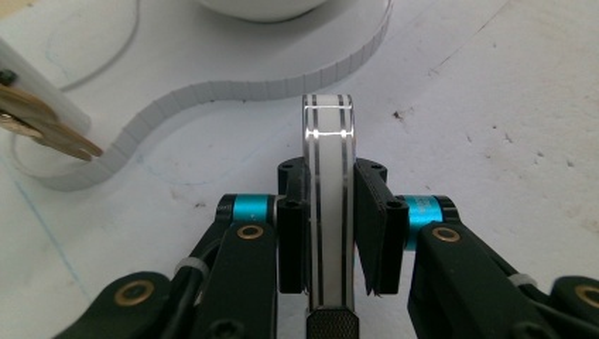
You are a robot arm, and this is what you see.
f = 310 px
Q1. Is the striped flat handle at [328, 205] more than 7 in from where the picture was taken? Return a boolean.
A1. False

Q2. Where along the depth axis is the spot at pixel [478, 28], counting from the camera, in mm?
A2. Looks like 198 mm.

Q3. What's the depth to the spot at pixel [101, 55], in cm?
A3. Approximately 18.2 cm.

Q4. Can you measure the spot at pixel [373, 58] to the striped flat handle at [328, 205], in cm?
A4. Roughly 13.2 cm.

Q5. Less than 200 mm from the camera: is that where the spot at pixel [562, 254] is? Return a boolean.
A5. True

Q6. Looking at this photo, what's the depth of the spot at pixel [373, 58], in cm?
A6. Roughly 18.9 cm from the viewpoint.

